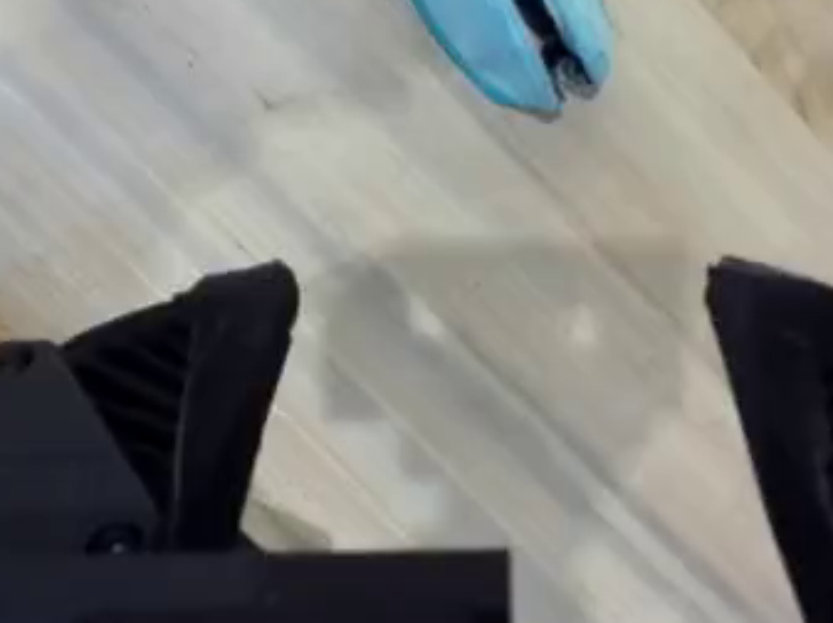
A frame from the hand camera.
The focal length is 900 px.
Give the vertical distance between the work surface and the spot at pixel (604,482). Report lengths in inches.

About 0.0 inches

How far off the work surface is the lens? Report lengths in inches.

About 19.3 inches

